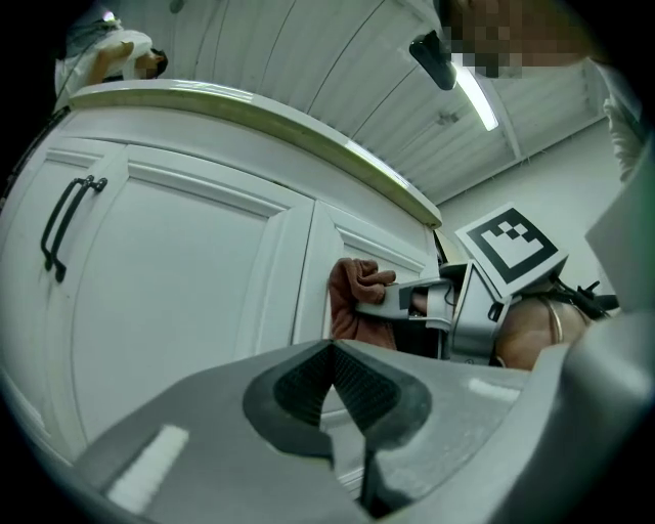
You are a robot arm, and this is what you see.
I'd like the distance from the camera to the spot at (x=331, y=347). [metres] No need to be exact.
Roughly 0.10 m from the viewpoint.
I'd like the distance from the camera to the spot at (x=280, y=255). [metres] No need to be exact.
Roughly 0.16 m from the viewpoint.
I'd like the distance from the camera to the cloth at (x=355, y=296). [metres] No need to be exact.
Roughly 0.15 m from the viewpoint.
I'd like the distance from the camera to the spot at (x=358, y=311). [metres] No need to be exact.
Roughly 0.16 m from the viewpoint.
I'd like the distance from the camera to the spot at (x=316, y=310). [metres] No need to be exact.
Roughly 0.17 m from the viewpoint.
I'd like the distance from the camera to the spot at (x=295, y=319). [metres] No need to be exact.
Roughly 0.15 m from the viewpoint.
